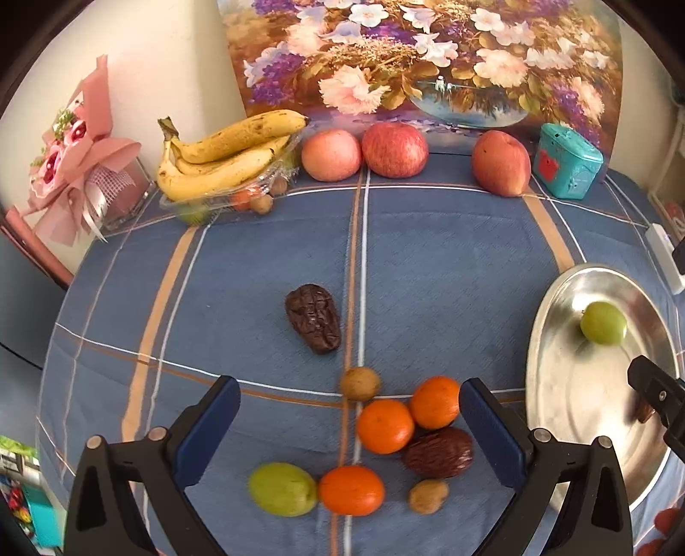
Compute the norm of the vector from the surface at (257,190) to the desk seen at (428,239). 0.182 meters.
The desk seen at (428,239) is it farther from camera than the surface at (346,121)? No.
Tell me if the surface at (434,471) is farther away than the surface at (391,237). No.
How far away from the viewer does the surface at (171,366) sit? 0.209 meters.
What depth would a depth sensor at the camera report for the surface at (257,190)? 0.249 meters.
